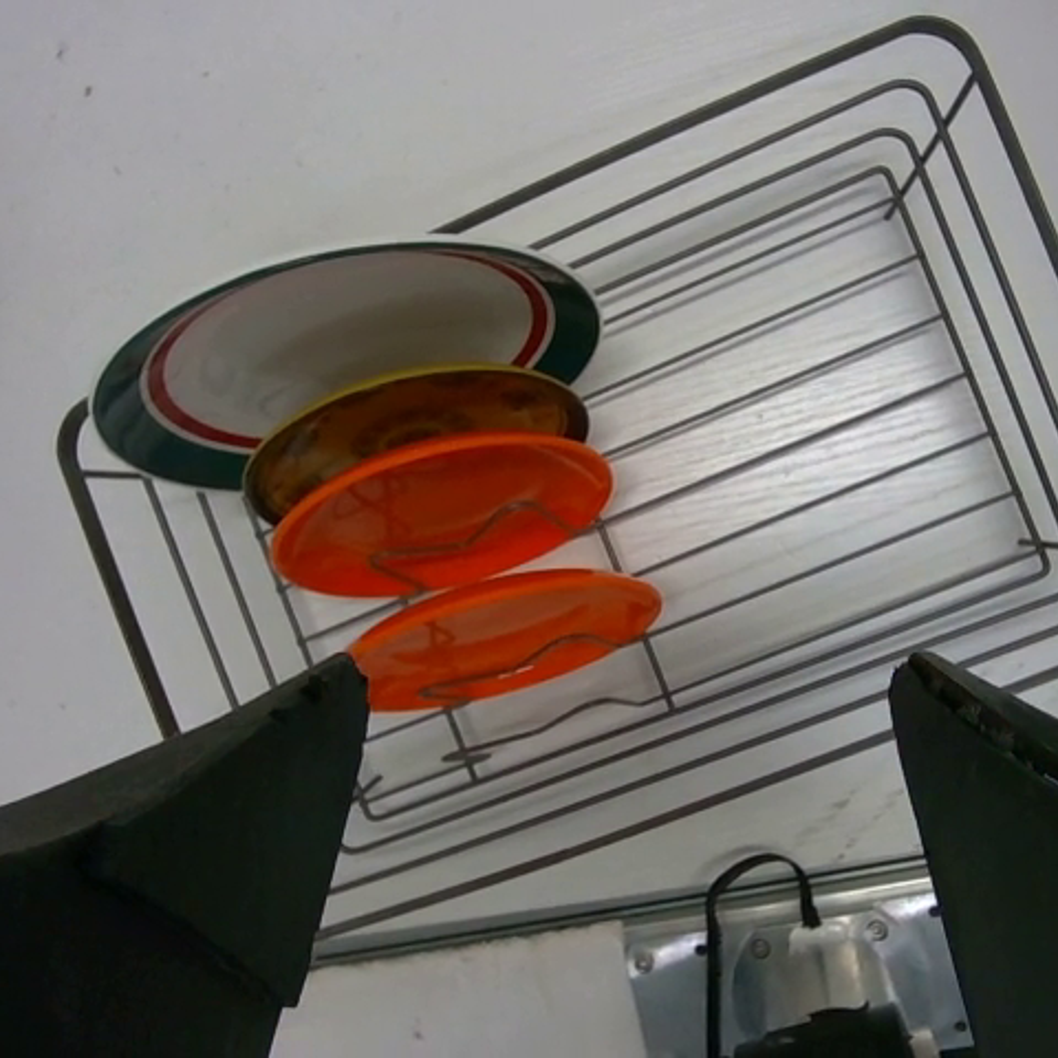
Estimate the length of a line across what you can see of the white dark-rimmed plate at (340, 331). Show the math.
Actual span ~ 17.9 cm
Edges: (98, 428), (572, 276)
Apparent span = sqrt((572 - 98)**2 + (428 - 276)**2) = 498 px
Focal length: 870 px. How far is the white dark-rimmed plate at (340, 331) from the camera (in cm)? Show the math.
Depth = focal length * actual span / apparent span = 870 * 17.9 / 498 = 31.3 cm
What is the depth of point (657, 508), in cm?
44.3
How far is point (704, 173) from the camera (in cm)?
43.5
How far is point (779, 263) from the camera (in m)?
0.432
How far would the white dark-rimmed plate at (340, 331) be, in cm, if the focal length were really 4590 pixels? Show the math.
Depth = focal length * actual span / apparent span = 4590 * 17.9 / 498 = 165.0 cm
